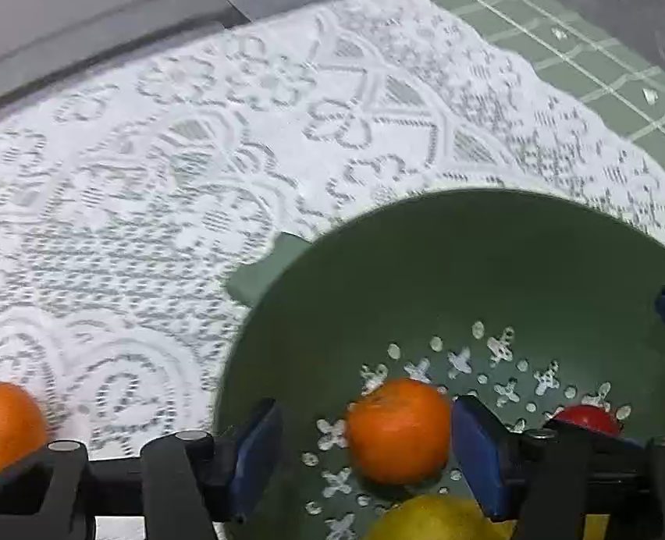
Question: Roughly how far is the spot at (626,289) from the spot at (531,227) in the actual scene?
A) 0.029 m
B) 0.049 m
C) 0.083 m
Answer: B

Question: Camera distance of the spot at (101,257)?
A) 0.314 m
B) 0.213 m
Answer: A

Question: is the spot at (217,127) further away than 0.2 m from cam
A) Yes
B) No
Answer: A

